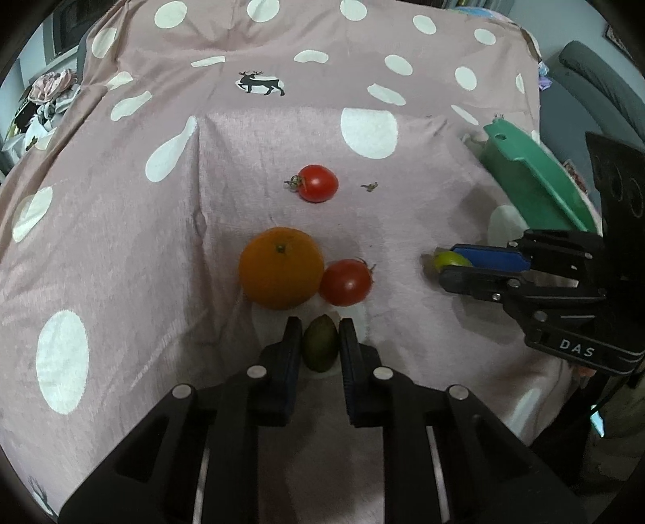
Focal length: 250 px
1. Relative to the small dark green fruit seen at (321, 351), how far back does the pink dotted cloth seen at (403, 226) sit? (Unit: cm) Roughly is fine. Just the number.
7
2. Relative to the red tomato seen at (346, 282), how far back does pixel (454, 180) sit? (Unit: cm) Roughly is fine. Just the number.
8
3. Relative to pixel (191, 402), how far back does pixel (255, 240) sit? (Unit: cm) Roughly is fine. Just the number.
6
